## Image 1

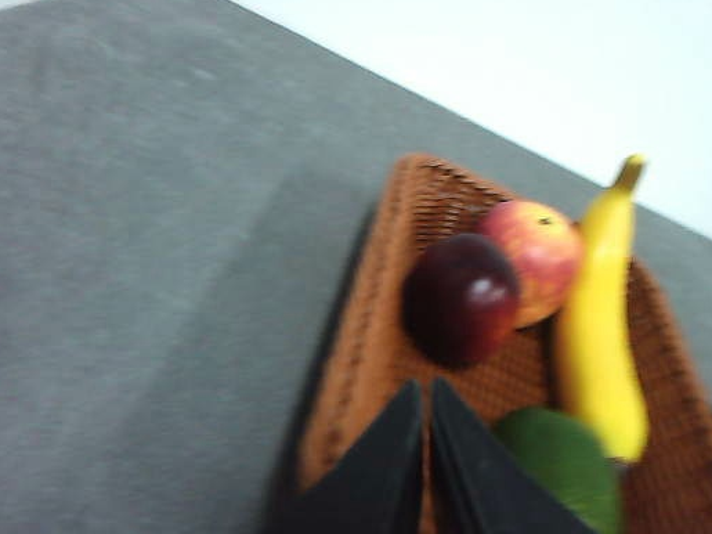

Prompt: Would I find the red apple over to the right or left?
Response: right

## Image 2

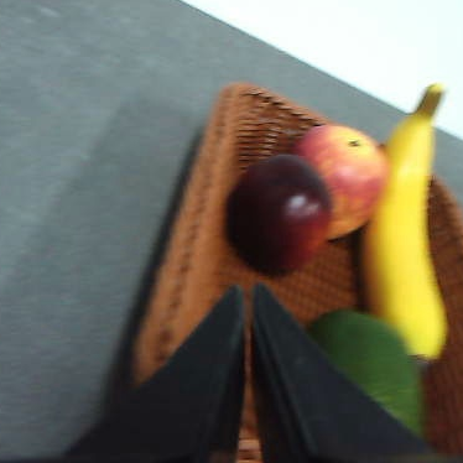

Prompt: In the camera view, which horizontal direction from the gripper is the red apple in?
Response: right

